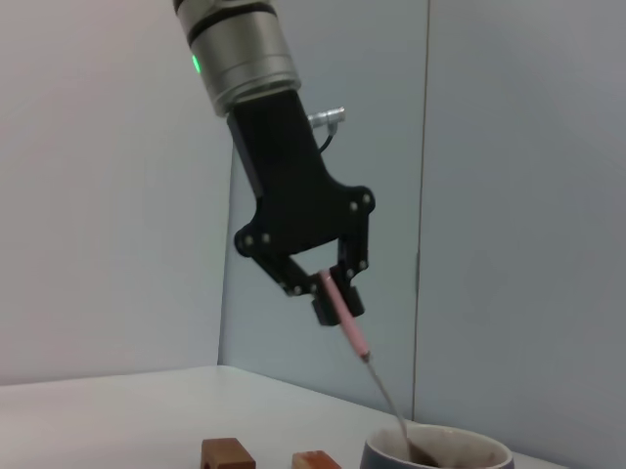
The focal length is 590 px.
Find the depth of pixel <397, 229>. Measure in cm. 74.2
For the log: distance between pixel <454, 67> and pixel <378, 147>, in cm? 13.9
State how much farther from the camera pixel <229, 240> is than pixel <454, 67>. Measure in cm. 31.2
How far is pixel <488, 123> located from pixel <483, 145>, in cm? 2.4
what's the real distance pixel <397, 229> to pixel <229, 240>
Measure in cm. 37.2
